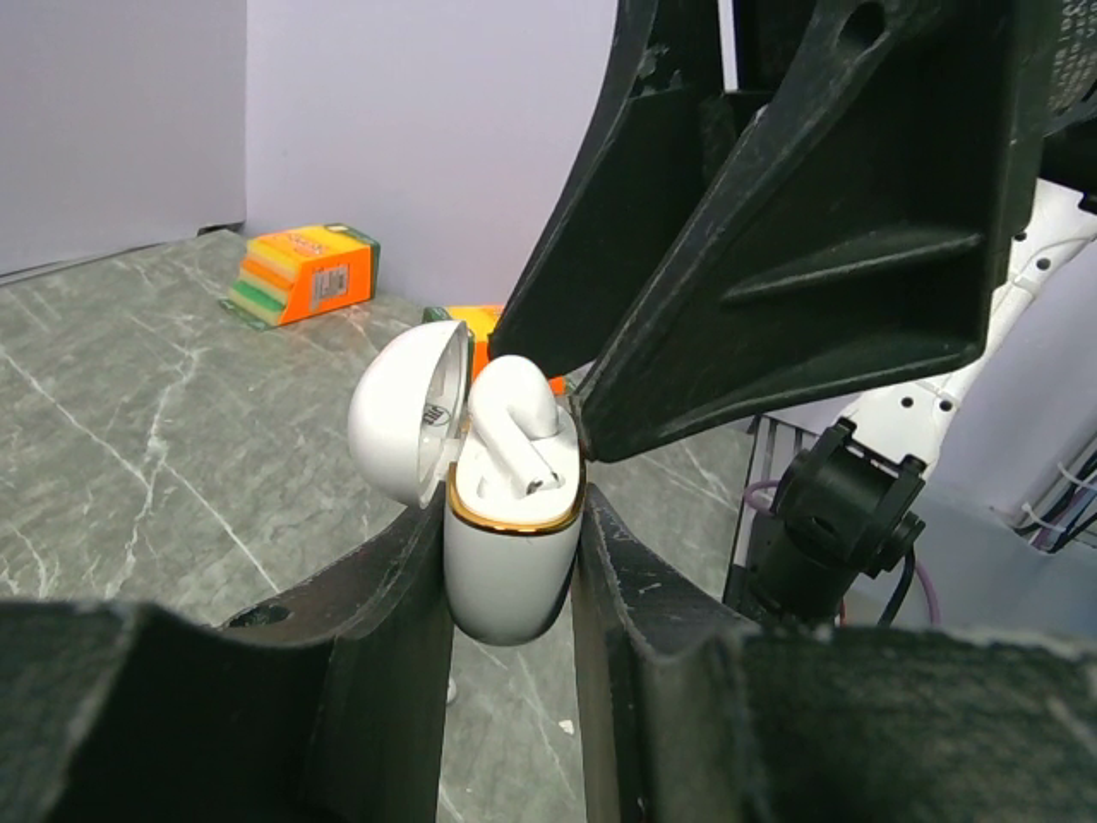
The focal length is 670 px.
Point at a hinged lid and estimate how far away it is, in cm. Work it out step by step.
Location: (408, 395)
Opposite edges: (390, 498), (420, 326)
Apparent size = sqrt((420 - 390)**2 + (498 - 326)**2) = 175 px
True size ~ 3.4 cm
Depth = focal length * true size / apparent size = 670 * 3.4 / 175 = 13.0 cm
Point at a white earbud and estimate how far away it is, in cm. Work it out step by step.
Location: (511, 403)
Opposite edges: (482, 438), (558, 412)
Apparent size = sqrt((558 - 482)**2 + (438 - 412)**2) = 80 px
True size ~ 1.6 cm
Depth = focal length * true size / apparent size = 670 * 1.6 / 80 = 13.4 cm
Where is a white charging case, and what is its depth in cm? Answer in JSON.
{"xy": [511, 540], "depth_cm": 11.3}
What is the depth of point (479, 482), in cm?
11.8
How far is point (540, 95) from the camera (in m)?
0.70
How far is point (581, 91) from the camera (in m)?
0.68
